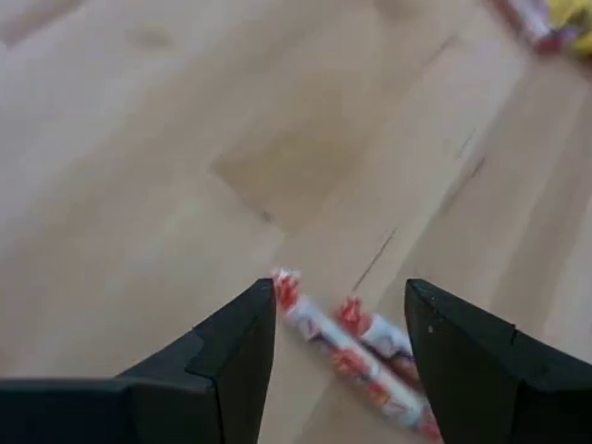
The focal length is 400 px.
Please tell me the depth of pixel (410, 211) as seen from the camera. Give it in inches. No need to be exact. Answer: 7 in.
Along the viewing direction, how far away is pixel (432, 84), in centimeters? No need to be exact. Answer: 21 cm.
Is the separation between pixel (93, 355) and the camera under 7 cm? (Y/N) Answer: N.
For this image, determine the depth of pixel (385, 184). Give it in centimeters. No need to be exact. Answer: 18 cm.
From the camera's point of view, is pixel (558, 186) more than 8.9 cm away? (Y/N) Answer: Y.
